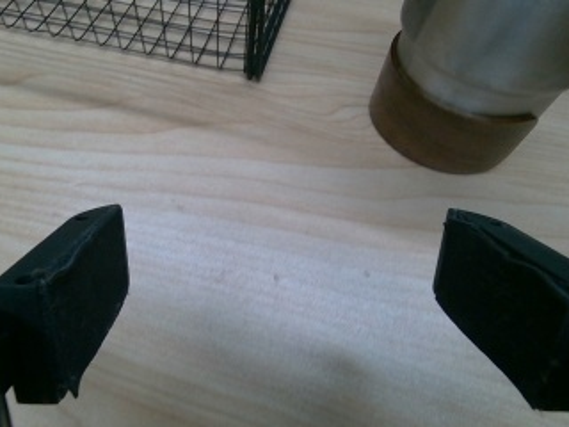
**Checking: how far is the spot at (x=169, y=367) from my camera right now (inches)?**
4.6 in

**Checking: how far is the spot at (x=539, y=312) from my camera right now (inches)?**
2.7 in

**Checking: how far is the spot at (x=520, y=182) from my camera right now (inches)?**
7.0 in

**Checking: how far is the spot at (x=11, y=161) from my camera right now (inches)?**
5.9 in

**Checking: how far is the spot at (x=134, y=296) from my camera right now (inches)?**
5.0 in

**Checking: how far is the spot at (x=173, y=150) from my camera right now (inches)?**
6.4 in

